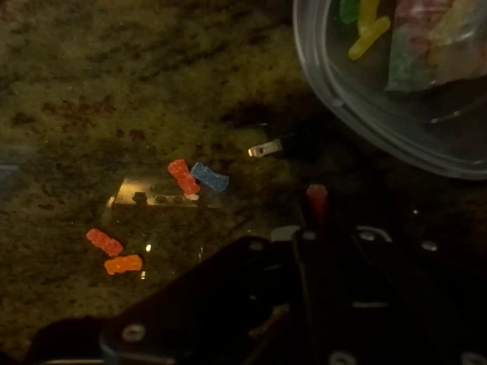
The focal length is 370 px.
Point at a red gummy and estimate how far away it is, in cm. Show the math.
Position in the image: (177, 168)
Endpoints: (174, 161), (193, 193)
Size in pixels = sqrt((193 - 174)^2 + (193 - 161)^2) = 37 px
True size ≈ 2.9 cm
Depth = focal length * true size / size in pixels = 370 * 2.9 / 37 = 29.0 cm
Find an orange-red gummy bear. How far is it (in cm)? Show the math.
Position in the image: (123, 264)
Endpoints: (105, 267), (142, 261)
Size in pixels = sqrt((142 - 105)^2 + (267 - 261)^2) = 37 px
True size ≈ 3.0 cm
Depth = focal length * true size / size in pixels = 370 * 3.0 / 37 = 30.0 cm
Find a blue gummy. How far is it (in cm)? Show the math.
Position in the image: (211, 179)
Endpoints: (192, 168), (227, 186)
Size in pixels = sqrt((227 - 192)^2 + (186 - 168)^2) = 39 px
True size ≈ 3.0 cm
Depth = focal length * true size / size in pixels = 370 * 3.0 / 39 = 28.5 cm
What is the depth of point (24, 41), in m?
0.227
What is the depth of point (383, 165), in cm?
29.1
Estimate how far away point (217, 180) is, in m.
0.277
